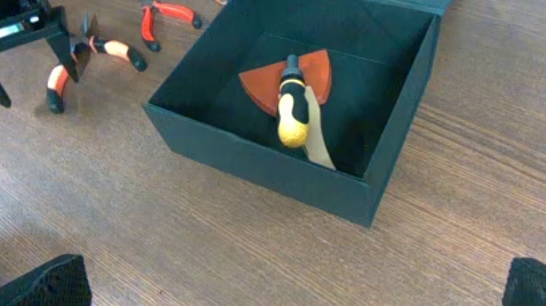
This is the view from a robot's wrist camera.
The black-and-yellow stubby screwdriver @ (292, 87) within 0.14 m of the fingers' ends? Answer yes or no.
No.
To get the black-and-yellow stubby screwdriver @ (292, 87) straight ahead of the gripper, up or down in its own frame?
Down.
